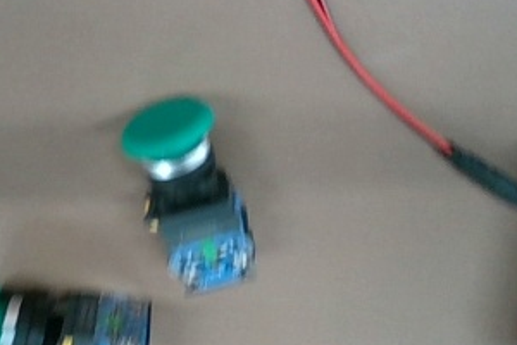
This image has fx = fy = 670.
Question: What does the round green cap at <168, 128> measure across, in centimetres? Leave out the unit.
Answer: 3.6

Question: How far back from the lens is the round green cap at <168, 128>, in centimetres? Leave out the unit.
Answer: 26.2

